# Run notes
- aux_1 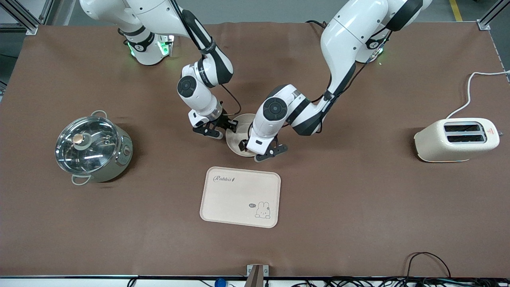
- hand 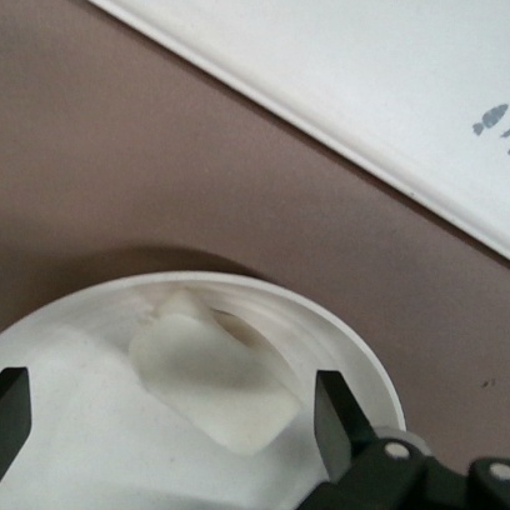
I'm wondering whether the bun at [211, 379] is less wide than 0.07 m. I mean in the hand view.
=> Yes
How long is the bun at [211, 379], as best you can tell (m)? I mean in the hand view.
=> About 0.063 m
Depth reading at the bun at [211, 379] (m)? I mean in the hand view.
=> About 0.175 m
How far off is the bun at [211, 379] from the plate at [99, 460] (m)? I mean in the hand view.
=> About 0.071 m
